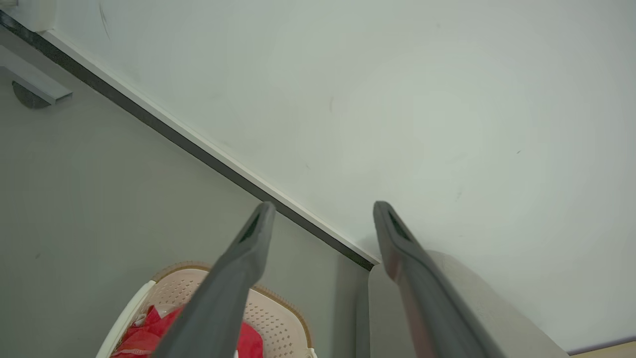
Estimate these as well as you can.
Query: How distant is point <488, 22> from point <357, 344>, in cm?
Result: 77.0cm
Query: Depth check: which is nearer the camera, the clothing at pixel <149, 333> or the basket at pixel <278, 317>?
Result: the clothing
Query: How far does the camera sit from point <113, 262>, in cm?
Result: 42.6cm
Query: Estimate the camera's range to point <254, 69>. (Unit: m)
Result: 0.521m
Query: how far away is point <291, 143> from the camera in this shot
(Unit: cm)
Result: 62.5cm
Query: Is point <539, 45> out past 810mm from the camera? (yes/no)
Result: no
